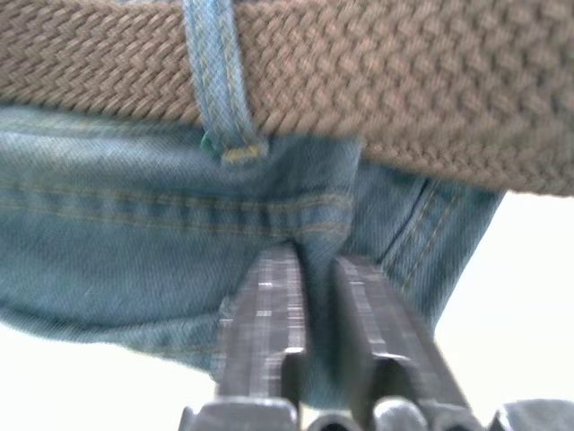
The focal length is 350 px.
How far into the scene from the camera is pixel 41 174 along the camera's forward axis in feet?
0.352

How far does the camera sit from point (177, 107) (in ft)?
0.309

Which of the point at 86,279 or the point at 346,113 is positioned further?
the point at 86,279

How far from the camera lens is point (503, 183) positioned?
91 millimetres

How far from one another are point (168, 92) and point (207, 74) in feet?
0.054

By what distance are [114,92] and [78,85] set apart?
0.012 meters

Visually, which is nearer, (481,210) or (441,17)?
(441,17)

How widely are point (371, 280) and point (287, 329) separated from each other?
0.084 ft

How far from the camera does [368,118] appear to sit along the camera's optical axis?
81mm

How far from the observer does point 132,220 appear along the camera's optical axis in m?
0.109

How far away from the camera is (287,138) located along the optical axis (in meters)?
0.090

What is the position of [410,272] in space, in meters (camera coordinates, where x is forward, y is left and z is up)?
(0.107, -0.038, -0.017)

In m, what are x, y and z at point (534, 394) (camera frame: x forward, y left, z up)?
(0.114, -0.081, -0.058)

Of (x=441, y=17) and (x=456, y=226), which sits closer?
(x=441, y=17)

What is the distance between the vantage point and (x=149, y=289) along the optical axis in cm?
11.1

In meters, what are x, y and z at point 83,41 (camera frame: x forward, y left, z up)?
(0.102, 0.059, 0.051)

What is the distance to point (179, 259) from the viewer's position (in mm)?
109

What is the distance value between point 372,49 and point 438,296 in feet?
0.247

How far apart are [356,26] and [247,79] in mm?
28

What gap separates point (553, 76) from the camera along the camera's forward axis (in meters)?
0.079

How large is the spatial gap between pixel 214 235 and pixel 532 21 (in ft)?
0.314
